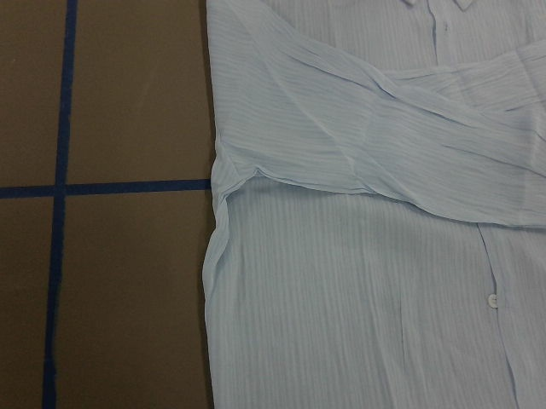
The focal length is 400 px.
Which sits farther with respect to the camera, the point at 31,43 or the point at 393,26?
the point at 393,26

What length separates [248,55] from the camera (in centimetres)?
39.8

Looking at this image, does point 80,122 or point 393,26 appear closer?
point 80,122

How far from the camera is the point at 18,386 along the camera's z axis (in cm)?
29.0

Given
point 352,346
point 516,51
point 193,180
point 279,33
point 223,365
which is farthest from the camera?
point 516,51

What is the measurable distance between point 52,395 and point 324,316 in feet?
0.71

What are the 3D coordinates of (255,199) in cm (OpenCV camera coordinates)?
(-1.6, -0.6, 35.6)

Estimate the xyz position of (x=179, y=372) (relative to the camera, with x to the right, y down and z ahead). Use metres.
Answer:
(-0.073, 0.129, 0.308)

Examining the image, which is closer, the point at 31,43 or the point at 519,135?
the point at 31,43

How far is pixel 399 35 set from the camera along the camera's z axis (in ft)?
1.42

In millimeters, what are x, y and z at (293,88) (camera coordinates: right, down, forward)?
(19, -118, 395)

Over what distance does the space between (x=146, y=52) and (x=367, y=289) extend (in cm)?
30.5

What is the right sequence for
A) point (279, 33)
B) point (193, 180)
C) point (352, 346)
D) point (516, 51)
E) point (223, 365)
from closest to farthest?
point (223, 365) < point (352, 346) < point (193, 180) < point (279, 33) < point (516, 51)

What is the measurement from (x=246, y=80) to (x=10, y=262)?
259mm

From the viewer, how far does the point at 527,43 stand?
456 mm

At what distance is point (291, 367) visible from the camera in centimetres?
32.0

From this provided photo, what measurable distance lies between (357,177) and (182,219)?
6.50 inches

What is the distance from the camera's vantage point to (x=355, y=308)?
340mm

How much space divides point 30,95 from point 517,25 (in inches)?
20.83

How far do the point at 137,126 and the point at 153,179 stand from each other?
0.176 feet

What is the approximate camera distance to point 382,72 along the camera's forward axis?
0.41 m

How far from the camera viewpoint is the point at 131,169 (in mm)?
348

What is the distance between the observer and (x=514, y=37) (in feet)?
1.50
